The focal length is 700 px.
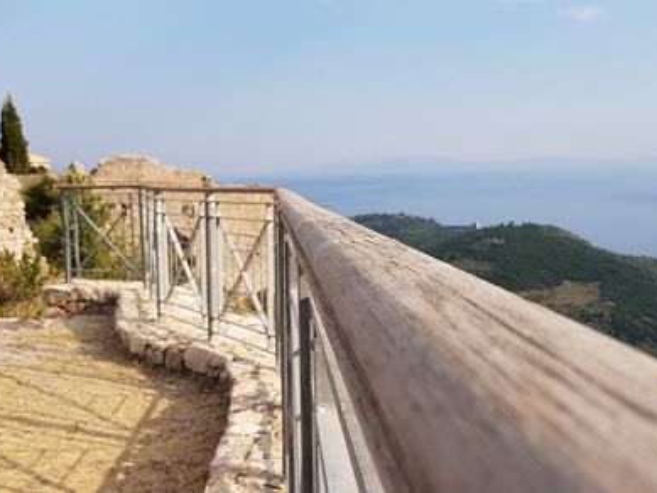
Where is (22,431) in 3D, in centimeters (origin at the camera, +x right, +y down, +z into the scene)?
(-166, 100, 383)

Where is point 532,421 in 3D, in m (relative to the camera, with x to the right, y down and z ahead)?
(0.08, 0.07, 0.27)

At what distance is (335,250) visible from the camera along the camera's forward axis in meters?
0.87

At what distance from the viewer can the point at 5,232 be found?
46.5 ft

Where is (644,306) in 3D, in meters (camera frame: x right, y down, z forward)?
(7.21, 1.37, 15.73)

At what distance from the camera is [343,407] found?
85 centimetres

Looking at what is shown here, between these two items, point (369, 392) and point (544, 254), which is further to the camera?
point (544, 254)

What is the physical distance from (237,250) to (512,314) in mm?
4478

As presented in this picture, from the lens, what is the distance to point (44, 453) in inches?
139

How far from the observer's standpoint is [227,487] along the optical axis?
2.71 metres

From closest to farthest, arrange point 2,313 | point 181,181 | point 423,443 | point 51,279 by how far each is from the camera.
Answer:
1. point 423,443
2. point 2,313
3. point 51,279
4. point 181,181

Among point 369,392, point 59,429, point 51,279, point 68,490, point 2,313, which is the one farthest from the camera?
point 51,279

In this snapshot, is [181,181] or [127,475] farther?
[181,181]

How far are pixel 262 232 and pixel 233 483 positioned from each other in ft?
6.26

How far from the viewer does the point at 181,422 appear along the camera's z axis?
13.0ft

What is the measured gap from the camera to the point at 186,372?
4.84 m

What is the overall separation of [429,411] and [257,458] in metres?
2.80

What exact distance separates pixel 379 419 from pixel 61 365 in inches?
201

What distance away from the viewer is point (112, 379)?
15.7 feet

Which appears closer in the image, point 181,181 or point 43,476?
point 43,476

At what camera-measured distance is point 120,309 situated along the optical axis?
19.8ft

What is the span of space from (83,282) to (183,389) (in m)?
2.98

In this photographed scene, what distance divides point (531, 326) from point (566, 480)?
0.52ft
